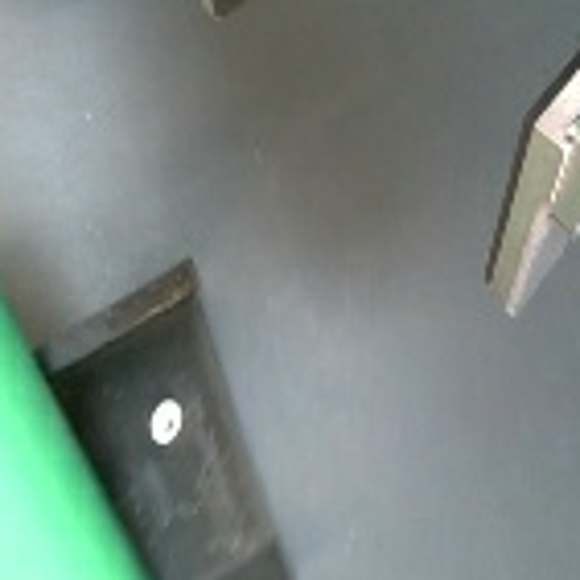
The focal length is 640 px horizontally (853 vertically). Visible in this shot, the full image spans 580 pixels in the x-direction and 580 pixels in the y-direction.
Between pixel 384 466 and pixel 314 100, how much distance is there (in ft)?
0.36

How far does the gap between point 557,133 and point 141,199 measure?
0.17m

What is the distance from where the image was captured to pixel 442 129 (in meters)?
0.25

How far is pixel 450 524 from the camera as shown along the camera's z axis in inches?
9.87

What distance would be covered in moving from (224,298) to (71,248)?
5.5 centimetres

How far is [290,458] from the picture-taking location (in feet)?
0.79

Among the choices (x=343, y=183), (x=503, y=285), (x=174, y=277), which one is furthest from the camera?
(x=343, y=183)

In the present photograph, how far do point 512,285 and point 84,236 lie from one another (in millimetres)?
162

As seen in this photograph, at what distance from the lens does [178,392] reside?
0.23 m

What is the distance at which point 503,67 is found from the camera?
25.9 centimetres

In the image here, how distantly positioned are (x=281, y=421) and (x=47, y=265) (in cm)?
9.3

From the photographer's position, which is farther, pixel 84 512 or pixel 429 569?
pixel 429 569

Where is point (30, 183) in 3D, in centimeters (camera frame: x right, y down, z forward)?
(-9.1, -2.9, 23.0)

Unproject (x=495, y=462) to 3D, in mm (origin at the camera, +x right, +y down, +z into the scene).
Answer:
(82, 51, 254)

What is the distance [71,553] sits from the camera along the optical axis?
167 mm

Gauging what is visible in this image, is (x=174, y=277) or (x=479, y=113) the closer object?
(x=174, y=277)

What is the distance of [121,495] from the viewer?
22.5cm

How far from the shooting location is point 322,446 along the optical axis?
24.4 cm

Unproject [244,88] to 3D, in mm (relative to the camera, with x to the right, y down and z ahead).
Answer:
(-17, -58, 242)

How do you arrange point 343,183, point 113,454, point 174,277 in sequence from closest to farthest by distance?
point 174,277 < point 113,454 < point 343,183

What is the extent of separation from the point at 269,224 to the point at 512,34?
120mm

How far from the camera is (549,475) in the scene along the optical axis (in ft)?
0.84

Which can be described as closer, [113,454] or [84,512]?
[84,512]
